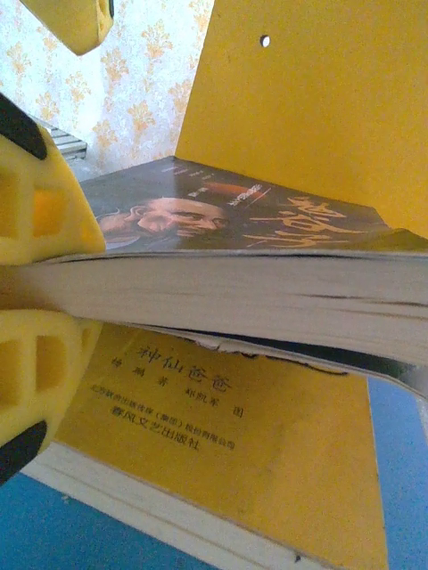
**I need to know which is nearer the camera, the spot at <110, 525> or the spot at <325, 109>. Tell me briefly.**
Going with the spot at <110, 525>.

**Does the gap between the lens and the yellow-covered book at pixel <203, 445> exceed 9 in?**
No

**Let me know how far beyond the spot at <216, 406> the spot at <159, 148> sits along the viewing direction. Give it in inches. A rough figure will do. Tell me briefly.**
by 22 in

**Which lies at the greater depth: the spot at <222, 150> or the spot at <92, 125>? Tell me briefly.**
Looks like the spot at <92, 125>.

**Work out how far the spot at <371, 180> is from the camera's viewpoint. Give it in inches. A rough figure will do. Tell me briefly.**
Roughly 9 in.

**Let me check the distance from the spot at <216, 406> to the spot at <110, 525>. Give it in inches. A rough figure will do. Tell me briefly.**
About 2 in.

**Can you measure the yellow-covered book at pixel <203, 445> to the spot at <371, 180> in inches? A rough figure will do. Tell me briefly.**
Close to 8 in.

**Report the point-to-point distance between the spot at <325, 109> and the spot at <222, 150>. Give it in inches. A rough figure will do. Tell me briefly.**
Around 3 in.

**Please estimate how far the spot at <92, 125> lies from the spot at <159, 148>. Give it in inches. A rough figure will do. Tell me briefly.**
6 in or so.

